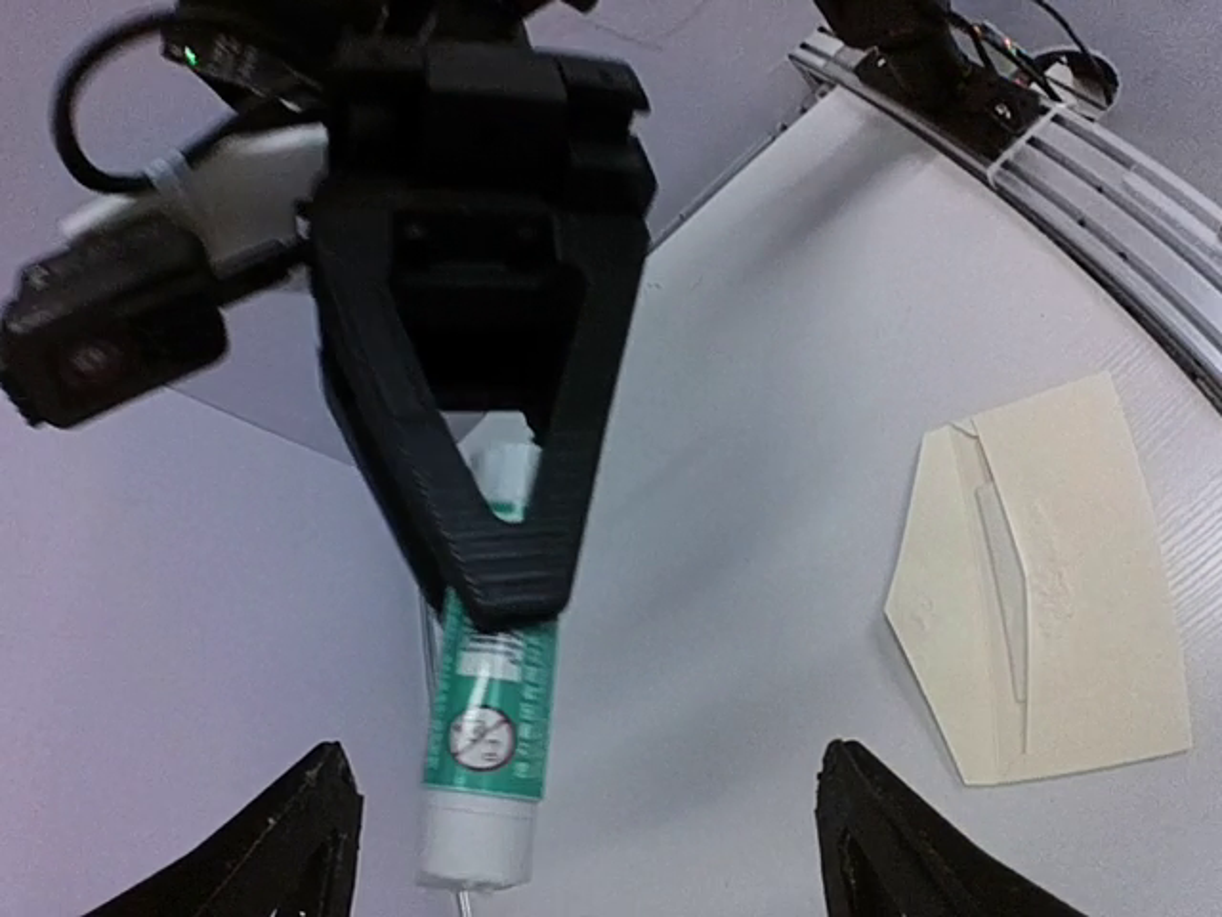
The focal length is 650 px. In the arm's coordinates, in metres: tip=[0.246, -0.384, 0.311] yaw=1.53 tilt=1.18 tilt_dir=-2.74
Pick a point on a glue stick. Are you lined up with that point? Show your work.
Glue stick: at (489, 726)
Going straight down, the gripper lands at: (591, 784)
Gap right in the picture ≈ -0.001 m
Gap up in the picture ≈ 0.007 m
Picture right, in the arm's axes = (cos(yaw), sin(yaw)) = (cos(1.53), sin(1.53)) = (0.041, 0.999)
Picture up, in the arm's axes = (-sin(yaw), cos(yaw)) = (-0.999, 0.041)
Move = gap right × picture right + gap up × picture up = -0.001 × (0.041, 0.999) + 0.007 × (-0.999, 0.041) = (-0.007, -0.001) m
Target = tip + move = (0.246, -0.384) + (-0.007, -0.001) = (0.239, -0.385) m
Length of the move = √((-0.007)² + (-0.001)²) = 0.007 m
Lined up (within 0.02 m)? 0.007 < 0.02, so yes
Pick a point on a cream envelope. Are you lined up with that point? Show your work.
Cream envelope: at (1028, 602)
Going straight down, the gripper lands at: (591, 784)
Gap right in the picture ≈ 0.029 m
Gap up in the picture ≈ 0.079 m
Picture right, in the arm's axes = (cos(yaw), sin(yaw)) = (cos(1.53), sin(1.53)) = (0.041, 0.999)
Picture up, in the arm's axes = (-sin(yaw), cos(yaw)) = (-0.999, 0.041)
Move = gap right × picture right + gap up × picture up = 0.029 × (0.041, 0.999) + 0.079 × (-0.999, 0.041) = (-0.078, 0.032) m
Target = tip + move = (0.246, -0.384) + (-0.078, 0.032) = (0.168, -0.352) m
Length of the move = √((-0.078)² + 0.032²) = 0.084 m
Lined up (within 0.02 m)? 0.084 ≥ 0.02, so no
